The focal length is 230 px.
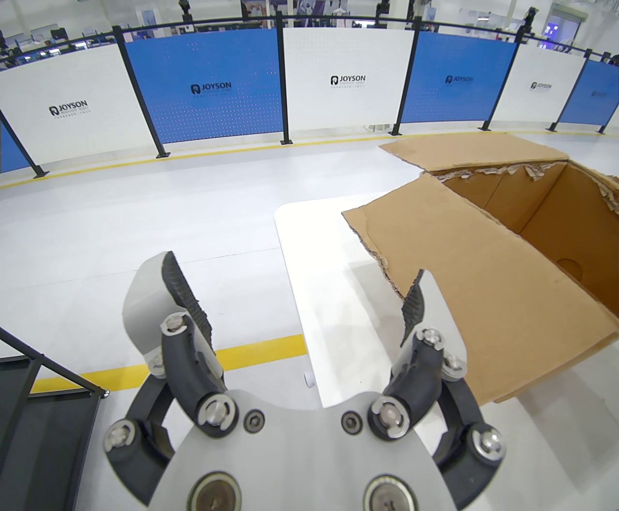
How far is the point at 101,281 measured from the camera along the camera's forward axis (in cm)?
126.5

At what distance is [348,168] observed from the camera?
2.263 metres

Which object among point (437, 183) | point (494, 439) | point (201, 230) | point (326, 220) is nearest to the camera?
point (494, 439)

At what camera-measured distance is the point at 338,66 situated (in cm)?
233.2

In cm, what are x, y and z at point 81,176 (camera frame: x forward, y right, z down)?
(222.2, -223.6, -86.4)

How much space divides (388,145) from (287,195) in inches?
62.98

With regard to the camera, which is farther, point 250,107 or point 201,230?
point 250,107

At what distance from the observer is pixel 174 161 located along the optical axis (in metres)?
2.398

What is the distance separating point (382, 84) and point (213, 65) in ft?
5.934

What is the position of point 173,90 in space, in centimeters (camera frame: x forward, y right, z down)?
(218.4, -124.7, -168.0)

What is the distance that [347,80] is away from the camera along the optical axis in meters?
2.447

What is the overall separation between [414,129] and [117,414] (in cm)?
382.6

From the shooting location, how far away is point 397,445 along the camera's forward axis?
6.2cm

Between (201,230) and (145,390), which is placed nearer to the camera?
(145,390)

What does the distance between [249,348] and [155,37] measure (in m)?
2.745

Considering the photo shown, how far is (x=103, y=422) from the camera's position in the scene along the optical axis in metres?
0.791

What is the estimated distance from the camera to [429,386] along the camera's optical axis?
0.073 meters

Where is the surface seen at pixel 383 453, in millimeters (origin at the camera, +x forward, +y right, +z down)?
(61, 23, 53)

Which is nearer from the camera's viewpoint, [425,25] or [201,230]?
[201,230]

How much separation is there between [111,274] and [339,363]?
5.048 feet

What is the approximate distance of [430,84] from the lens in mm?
2597

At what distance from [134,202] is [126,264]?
2.528ft

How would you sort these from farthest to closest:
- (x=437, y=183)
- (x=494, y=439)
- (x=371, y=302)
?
(x=371, y=302)
(x=437, y=183)
(x=494, y=439)
